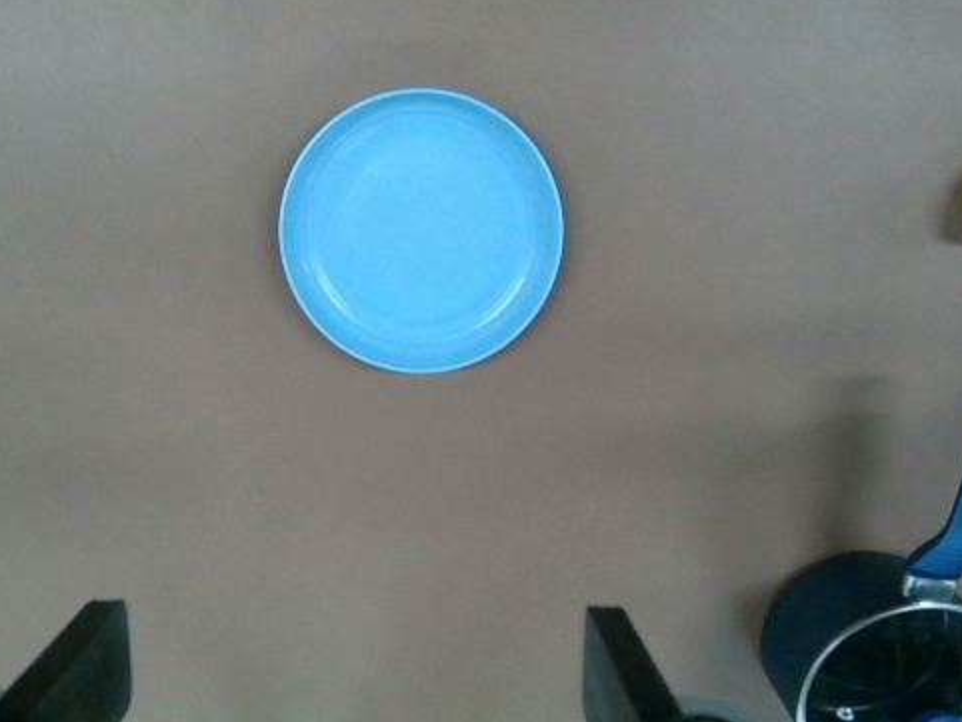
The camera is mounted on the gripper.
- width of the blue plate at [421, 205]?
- 19.7 cm
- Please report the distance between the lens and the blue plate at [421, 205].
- 54.8 cm
